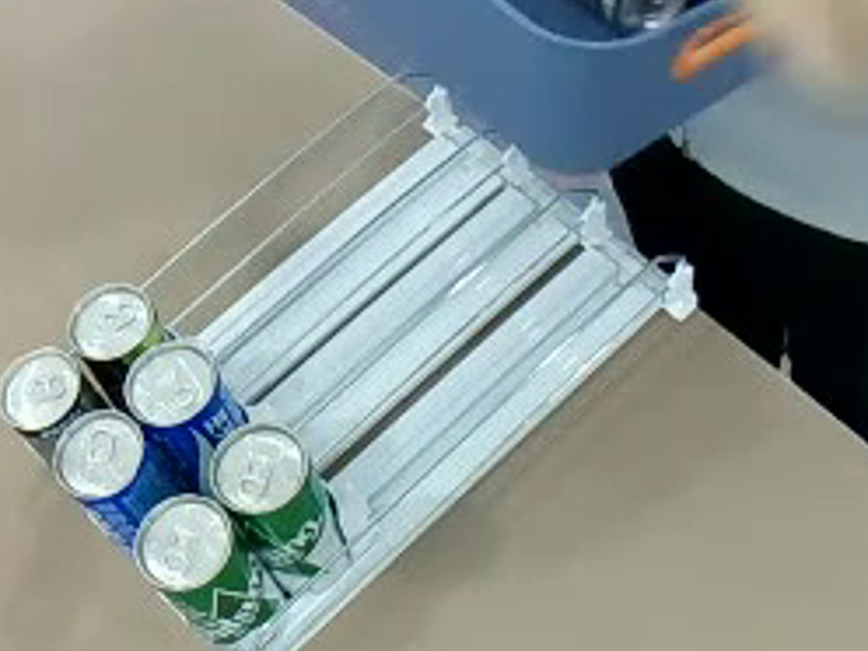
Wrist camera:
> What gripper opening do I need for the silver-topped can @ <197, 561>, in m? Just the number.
0.046
